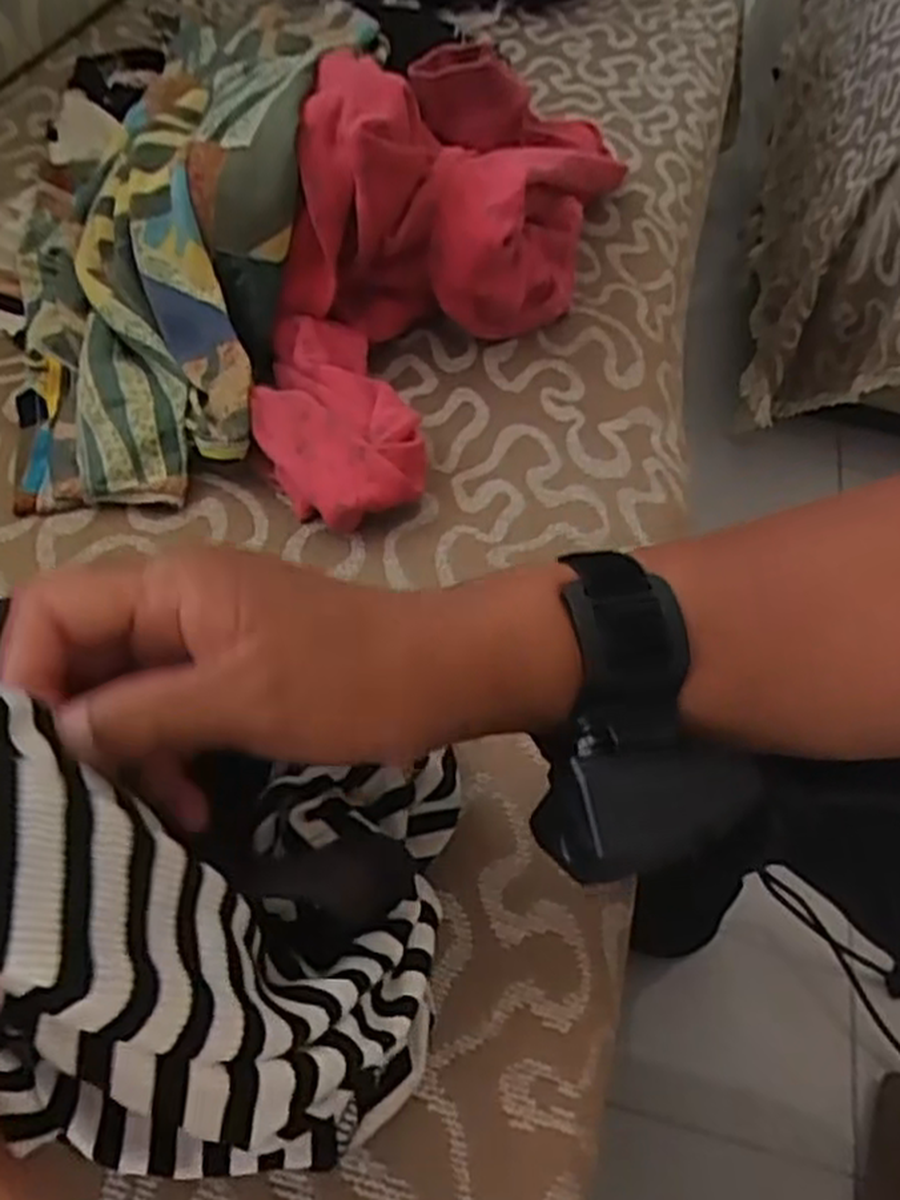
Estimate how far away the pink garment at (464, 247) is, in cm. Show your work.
Endpoints: (498, 54), (305, 518)
Actual size ≈ 28.6 cm
Size in the image = √((498 - 305)² + (518 - 54)²) = 503 px
Focal length ≈ 920 px
Distance from the camera = focal length · actual size / size in the image = 920 · 28.6 / 503 = 52.3 cm
